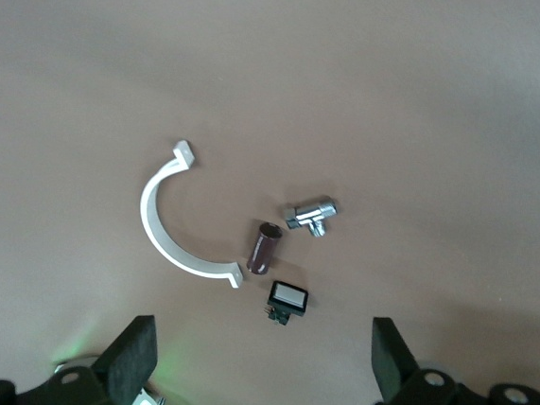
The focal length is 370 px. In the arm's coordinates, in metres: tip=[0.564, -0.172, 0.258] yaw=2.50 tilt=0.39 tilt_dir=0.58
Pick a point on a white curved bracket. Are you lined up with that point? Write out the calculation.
White curved bracket: at (182, 258)
Where the gripper would land: (309, 150)
Gap right in the picture ~ -0.166 m
Gap up in the picture ~ -0.150 m
Picture right, in the arm's axes = (cos(yaw), sin(yaw)) = (cos(2.50), sin(2.50)) = (-0.801, 0.598)
Picture up, in the arm's axes = (-sin(yaw), cos(yaw)) = (-0.598, -0.801)
Move = gap right * picture right + gap up * picture up = -0.166 * (-0.801, 0.598) + (-0.150) * (-0.598, -0.801) = (0.223, 0.021) m
Target = tip + move = (0.564, -0.172) + (0.223, 0.021) = (0.787, -0.151) m
Distance to move = sqrt(0.223**2 + 0.021**2) = 0.224 m
Lined up (within 0.02 m)? 0.224 >= 0.02, so no
